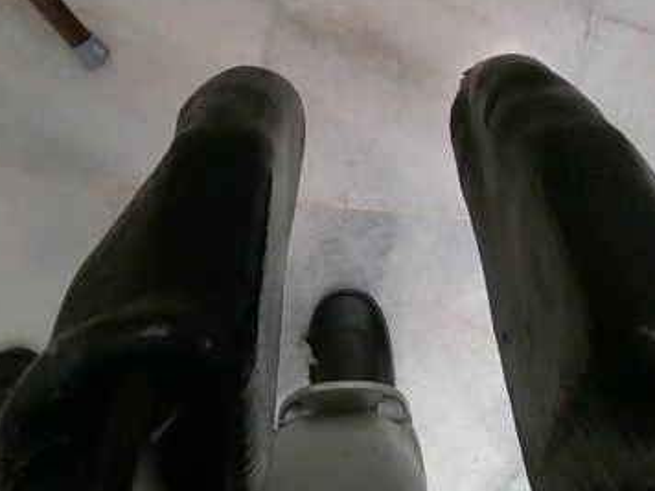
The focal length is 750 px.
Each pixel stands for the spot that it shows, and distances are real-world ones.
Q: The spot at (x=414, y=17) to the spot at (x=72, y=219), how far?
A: 14 inches
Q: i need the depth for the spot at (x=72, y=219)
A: 27 inches
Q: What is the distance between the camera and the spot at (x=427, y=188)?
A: 26 inches
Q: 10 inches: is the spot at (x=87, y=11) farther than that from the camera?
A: yes
